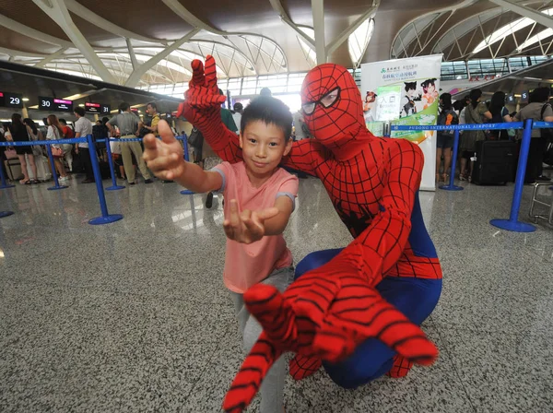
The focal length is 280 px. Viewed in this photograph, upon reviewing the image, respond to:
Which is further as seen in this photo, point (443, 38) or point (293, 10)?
point (443, 38)

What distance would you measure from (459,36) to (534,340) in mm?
32350

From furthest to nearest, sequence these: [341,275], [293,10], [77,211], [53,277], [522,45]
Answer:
[522,45], [293,10], [77,211], [53,277], [341,275]

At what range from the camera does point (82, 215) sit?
408cm

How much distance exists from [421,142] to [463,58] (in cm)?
2869

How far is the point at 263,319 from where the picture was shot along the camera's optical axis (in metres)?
0.47

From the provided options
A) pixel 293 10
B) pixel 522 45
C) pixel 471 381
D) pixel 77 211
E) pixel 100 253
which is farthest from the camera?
pixel 522 45

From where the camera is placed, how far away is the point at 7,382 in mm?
1215

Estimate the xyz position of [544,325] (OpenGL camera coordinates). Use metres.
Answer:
(1.43, -0.64, -1.48)

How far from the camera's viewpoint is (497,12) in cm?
2123

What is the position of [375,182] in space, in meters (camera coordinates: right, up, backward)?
(0.36, 0.09, -1.00)

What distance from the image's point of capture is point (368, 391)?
3.73ft

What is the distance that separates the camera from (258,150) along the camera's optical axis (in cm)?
99

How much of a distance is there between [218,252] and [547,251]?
9.69 ft

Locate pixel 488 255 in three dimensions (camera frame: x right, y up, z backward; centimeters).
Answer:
(181, -42, -237)

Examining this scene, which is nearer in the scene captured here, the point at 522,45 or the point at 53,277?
the point at 53,277

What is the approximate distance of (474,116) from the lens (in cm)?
562

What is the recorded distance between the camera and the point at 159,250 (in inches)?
106

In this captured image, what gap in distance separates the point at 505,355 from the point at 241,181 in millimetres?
1450

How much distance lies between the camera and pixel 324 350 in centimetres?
46

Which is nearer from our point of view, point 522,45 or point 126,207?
point 126,207

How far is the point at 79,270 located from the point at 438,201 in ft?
15.4

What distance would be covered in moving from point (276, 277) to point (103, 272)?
5.89 ft
